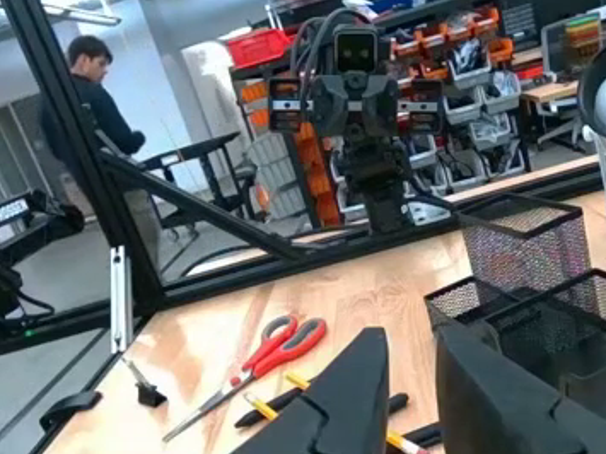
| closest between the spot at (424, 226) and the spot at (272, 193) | The spot at (424, 226) |
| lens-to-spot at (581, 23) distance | 2.417 m |
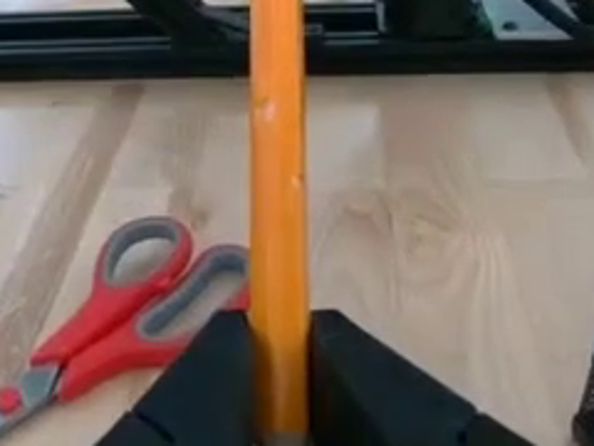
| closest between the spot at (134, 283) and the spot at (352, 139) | The spot at (134, 283) |
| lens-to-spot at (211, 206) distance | 0.376 m |
